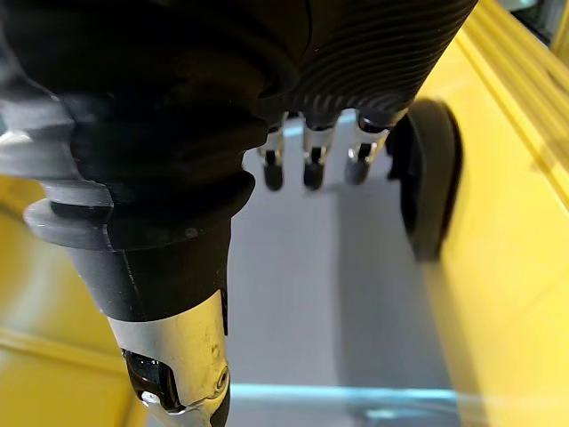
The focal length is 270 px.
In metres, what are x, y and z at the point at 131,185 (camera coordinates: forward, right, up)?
(0.053, -0.029, 0.008)

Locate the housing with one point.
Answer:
(431, 187)

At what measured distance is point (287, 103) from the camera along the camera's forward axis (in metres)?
0.091

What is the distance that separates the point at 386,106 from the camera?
99mm

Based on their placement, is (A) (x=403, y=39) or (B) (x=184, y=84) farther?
(A) (x=403, y=39)

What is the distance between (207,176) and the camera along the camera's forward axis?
0.059 m

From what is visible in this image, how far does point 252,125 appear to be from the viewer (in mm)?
65

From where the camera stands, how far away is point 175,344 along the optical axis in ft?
0.257

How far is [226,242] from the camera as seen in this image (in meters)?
0.075

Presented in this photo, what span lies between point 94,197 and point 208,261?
2.9cm

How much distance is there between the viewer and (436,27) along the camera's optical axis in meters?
0.070

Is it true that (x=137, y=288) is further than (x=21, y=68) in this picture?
Yes

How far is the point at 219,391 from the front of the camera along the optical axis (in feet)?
0.316

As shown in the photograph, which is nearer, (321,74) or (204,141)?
(204,141)

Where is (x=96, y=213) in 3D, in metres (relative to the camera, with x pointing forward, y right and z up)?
(0.056, -0.038, 0.002)

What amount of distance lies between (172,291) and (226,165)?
0.113ft
